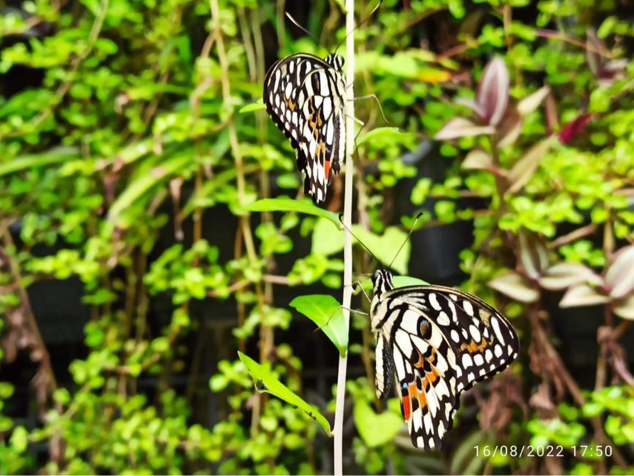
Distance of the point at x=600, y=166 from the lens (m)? 0.308
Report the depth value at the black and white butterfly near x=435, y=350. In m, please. 0.198
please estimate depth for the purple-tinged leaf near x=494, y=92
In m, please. 0.312
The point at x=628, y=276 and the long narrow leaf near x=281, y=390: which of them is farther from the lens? point at x=628, y=276
